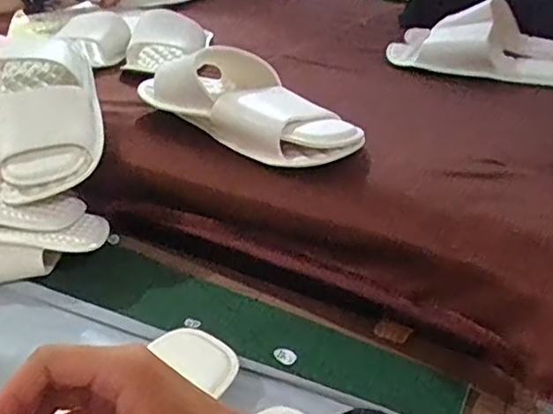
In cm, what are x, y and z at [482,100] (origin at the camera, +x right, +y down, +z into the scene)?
(27.0, -14.0, 77.5)

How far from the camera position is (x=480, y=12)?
2.590ft

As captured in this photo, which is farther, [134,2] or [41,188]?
[134,2]

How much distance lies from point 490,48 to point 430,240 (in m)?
0.397

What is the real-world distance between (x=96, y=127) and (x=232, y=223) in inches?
6.69

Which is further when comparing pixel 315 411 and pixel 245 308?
pixel 245 308

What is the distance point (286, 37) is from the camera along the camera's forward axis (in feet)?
3.324

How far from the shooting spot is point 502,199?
46.4cm

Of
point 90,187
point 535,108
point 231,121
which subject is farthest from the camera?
point 535,108

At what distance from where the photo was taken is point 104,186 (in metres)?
0.614

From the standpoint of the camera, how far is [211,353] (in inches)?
17.32

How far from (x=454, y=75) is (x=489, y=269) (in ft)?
1.364

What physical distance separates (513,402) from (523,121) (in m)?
0.459

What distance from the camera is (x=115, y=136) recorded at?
1.953 ft

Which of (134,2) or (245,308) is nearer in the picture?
(245,308)

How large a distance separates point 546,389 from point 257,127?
11.75 inches

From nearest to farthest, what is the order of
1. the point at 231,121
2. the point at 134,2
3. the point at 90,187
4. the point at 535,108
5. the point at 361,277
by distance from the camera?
1. the point at 361,277
2. the point at 231,121
3. the point at 90,187
4. the point at 535,108
5. the point at 134,2

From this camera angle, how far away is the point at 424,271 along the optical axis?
43.9cm

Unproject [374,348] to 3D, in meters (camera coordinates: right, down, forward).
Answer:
(0.079, 0.114, 0.474)

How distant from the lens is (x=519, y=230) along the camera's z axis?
0.446 m

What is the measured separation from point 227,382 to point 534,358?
0.213 m

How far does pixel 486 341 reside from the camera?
409 millimetres

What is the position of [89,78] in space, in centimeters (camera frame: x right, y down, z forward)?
(-20.2, -13.9, 63.3)
